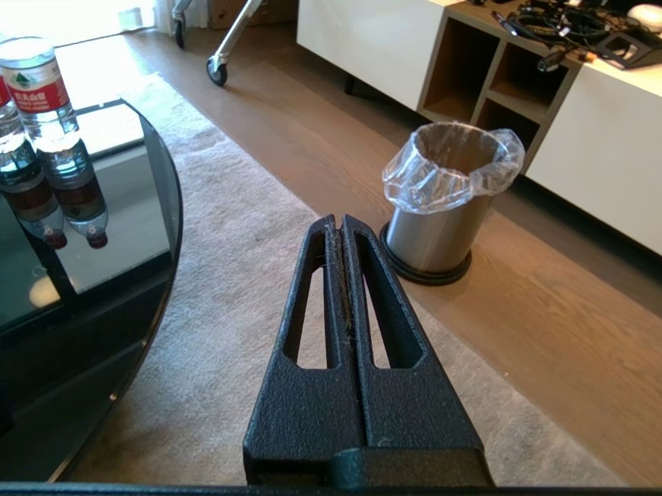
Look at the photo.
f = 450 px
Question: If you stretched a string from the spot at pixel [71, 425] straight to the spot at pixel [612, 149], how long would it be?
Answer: 1.133 meters

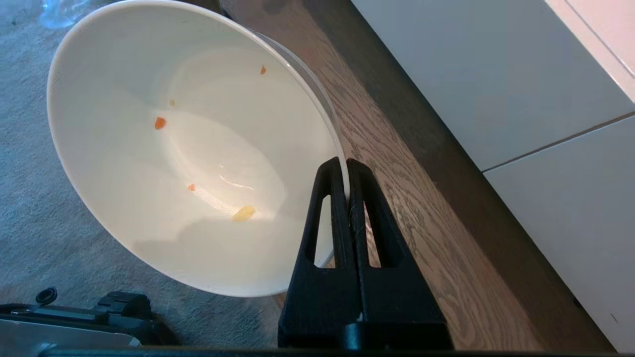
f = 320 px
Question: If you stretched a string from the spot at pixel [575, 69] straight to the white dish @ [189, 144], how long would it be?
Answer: 0.406 meters

